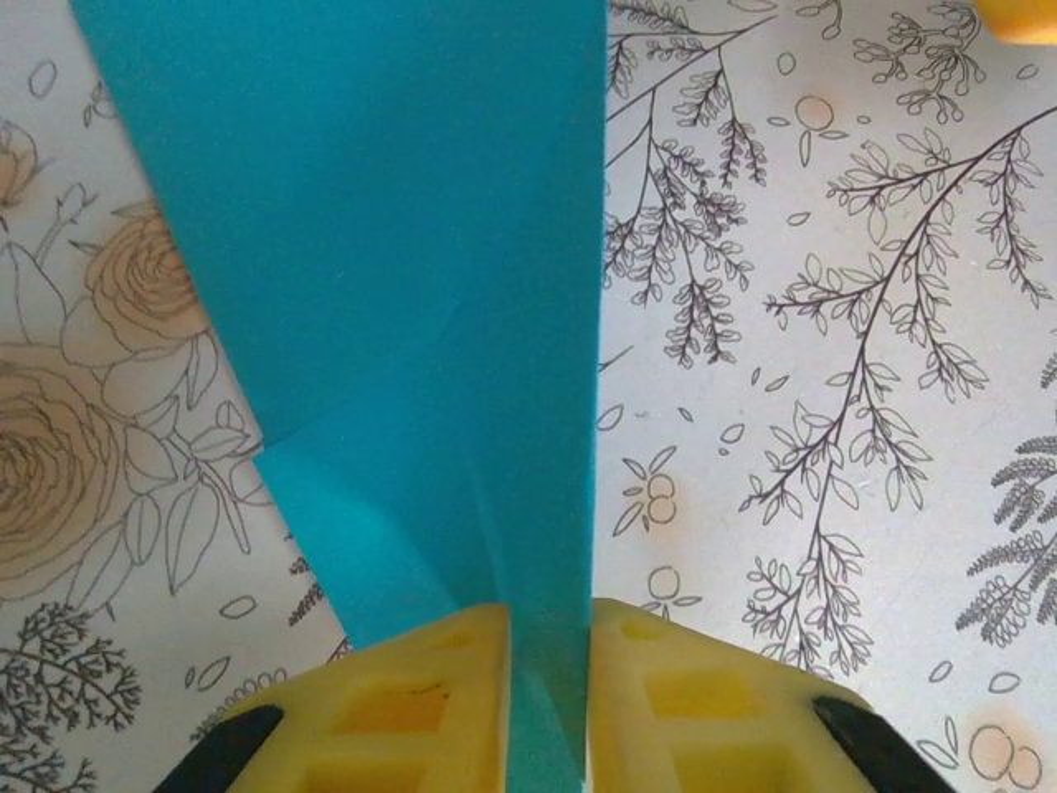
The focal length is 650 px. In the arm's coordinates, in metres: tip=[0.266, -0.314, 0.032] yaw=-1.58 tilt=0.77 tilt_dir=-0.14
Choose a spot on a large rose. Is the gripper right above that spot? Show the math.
Large rose: pixel (63, 486)
Where the gripper would land: (541, 631)
Gap right in the picture ≈ -0.078 m
Gap up in the picture ≈ 0.023 m
Picture right, in the arm's axes = (cos(yaw), sin(yaw)) = (cos(-1.58), sin(-1.58)) = (-0.009, -1.000)
Picture up, in the arm's axes = (-sin(yaw), cos(yaw)) = (1.000, -0.009)
Move = gap right · picture right + gap up · picture up = -0.078 · (-0.009, -1.000) + 0.023 · (1.000, -0.009) = (0.024, 0.078) m
Goal = tip + move = (0.266, -0.314) + (0.024, 0.078) = (0.290, -0.236) m
Distance to move = √(0.024² + 0.078²) = 0.082 m
Lined up (within 0.02 m)? 0.082 ≥ 0.02, so no
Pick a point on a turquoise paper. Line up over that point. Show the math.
Turquoise paper: pixel (375, 172)
Where the gripper would land: (541, 631)
Gap right in the picture ≈ -0.031 m
Gap up in the picture ≈ 0.085 m
Picture right, in the arm's axes = (cos(yaw), sin(yaw)) = (cos(-1.58), sin(-1.58)) = (-0.009, -1.000)
Picture up, in the arm's axes = (-sin(yaw), cos(yaw)) = (1.000, -0.009)
Move = gap right · picture right + gap up · picture up = -0.031 · (-0.009, -1.000) + 0.085 · (1.000, -0.009) = (0.085, 0.030) m
Goal = tip + move = (0.266, -0.314) + (0.085, 0.030) = (0.351, -0.284) m
Distance to move = √(0.085² + 0.030²) = 0.090 m
Lined up already (within 0.02 m)? 0.090 ≥ 0.02, so no
